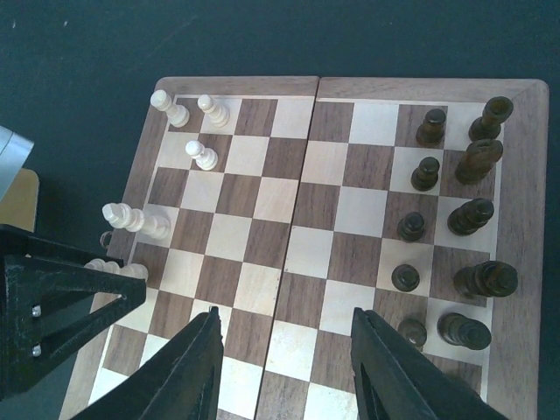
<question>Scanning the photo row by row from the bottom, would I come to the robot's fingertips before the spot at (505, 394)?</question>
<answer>No.</answer>
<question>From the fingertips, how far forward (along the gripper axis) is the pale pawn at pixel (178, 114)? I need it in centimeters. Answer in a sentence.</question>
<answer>To be level with the pale pawn at pixel (178, 114), the gripper must still advance 19.8cm.</answer>
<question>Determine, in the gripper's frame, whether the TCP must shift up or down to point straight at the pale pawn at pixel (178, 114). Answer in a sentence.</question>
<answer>To aim directly at the pale pawn at pixel (178, 114), the end effector must shift, in its own frame, up.</answer>
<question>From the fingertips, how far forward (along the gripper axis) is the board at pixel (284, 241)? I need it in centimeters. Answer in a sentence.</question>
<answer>To be level with the board at pixel (284, 241), the gripper must still advance 12.3cm.</answer>
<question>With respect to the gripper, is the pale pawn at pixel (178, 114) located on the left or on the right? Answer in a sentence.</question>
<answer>Horizontally, the pale pawn at pixel (178, 114) is offset from the gripper to the left.</answer>
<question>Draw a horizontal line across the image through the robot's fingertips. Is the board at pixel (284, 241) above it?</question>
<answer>Yes.</answer>
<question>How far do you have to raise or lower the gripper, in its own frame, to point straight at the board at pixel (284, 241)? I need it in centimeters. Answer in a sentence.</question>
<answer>For the arm to point straight at the board at pixel (284, 241), its up/down shift in the end effector's frame is 4.5cm down.</answer>
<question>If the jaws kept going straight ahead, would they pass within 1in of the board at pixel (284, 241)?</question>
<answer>No.</answer>
